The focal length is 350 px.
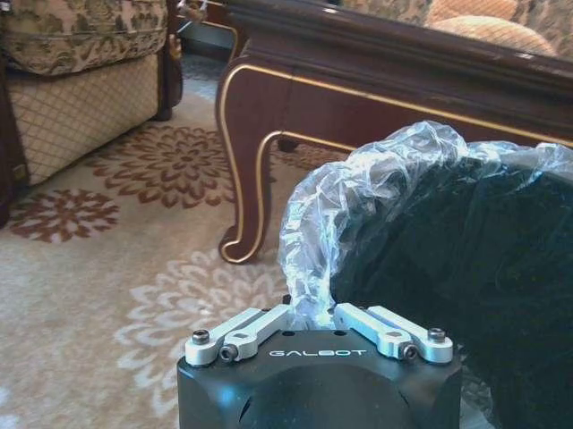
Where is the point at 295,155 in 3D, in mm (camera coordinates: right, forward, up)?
(27, 1337, 240)

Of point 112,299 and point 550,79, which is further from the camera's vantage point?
point 112,299

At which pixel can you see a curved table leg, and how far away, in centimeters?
(242, 179), 66.2 centimeters

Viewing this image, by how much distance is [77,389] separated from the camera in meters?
0.488

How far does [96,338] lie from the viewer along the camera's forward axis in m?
0.557

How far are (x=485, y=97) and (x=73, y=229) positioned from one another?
819 millimetres

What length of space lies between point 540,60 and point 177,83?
1183 mm

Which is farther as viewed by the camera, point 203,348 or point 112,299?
point 112,299

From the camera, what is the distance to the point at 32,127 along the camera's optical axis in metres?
0.735

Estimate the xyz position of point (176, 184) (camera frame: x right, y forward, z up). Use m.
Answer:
(-0.313, 0.997, 0.099)

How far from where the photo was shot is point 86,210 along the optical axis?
0.819 meters

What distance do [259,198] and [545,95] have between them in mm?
480

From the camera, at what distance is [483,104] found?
20.63 inches

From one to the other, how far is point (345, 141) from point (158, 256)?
45.0cm

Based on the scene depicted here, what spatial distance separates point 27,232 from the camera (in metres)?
0.720

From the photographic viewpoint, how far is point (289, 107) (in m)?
0.577

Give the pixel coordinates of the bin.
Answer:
[466,260]

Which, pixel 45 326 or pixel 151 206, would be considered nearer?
pixel 45 326

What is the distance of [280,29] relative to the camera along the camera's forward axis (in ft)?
1.649
